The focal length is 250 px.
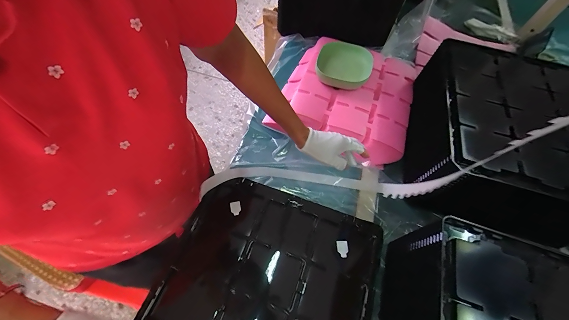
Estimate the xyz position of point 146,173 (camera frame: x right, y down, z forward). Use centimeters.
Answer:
(-15.6, 1.6, 28.4)

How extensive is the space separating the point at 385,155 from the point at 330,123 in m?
0.150

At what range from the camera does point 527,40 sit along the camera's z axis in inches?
38.05

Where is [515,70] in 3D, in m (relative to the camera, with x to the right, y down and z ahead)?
(0.554, -0.214, 0.600)

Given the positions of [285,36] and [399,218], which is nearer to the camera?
[399,218]

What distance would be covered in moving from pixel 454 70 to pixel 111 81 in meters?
0.646

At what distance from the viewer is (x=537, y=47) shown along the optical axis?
1077 millimetres

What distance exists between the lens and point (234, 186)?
0.489 meters

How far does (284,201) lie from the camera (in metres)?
0.480

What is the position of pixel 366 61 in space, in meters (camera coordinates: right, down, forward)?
(0.214, -0.256, 0.650)

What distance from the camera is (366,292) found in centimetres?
40.6

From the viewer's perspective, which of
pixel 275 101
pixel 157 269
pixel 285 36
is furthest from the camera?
pixel 285 36

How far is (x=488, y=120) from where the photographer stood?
1.638 feet

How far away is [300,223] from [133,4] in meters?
0.390

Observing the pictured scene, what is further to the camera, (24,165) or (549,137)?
(549,137)

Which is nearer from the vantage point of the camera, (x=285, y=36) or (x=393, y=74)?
(x=393, y=74)

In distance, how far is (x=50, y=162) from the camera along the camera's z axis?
0.638ft

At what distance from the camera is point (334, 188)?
0.560 metres

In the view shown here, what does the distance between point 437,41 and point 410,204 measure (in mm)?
638

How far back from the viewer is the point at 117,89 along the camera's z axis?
210mm

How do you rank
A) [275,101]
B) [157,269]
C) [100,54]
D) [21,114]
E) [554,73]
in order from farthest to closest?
1. [554,73]
2. [157,269]
3. [275,101]
4. [100,54]
5. [21,114]

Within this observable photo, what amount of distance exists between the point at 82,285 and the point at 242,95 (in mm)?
1213

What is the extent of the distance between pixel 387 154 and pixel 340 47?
12.96 inches
